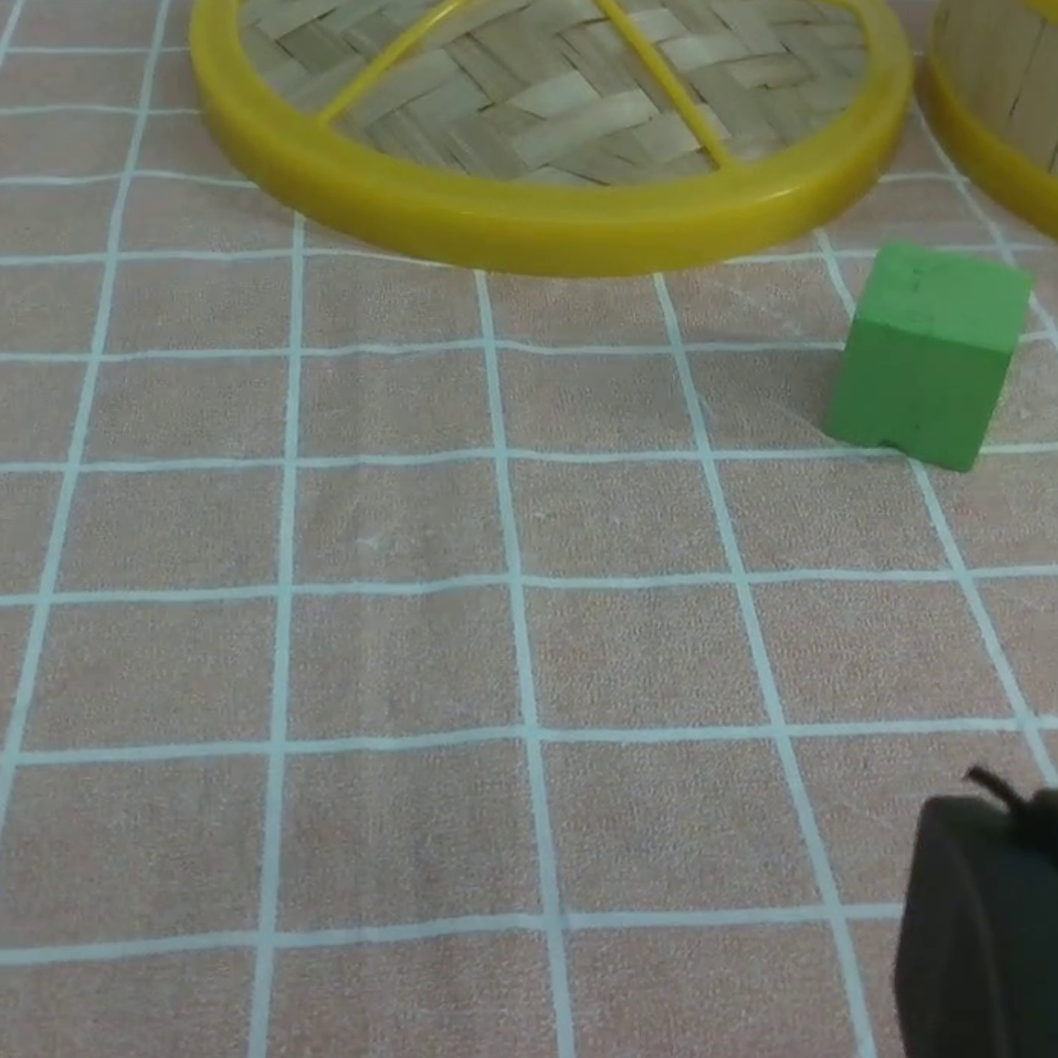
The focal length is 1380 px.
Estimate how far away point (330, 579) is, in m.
0.280
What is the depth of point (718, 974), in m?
0.223
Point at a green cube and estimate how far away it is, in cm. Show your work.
Location: (945, 301)
Endpoints: (904, 453), (956, 255)
Size in pixels = sqrt((956 - 904)^2 + (453 - 255)^2) = 205 px
True size: about 4.5 cm
Depth = focal length * true size / size in pixels = 1380 * 4.5 / 205 = 30.3 cm
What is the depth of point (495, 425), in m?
0.315
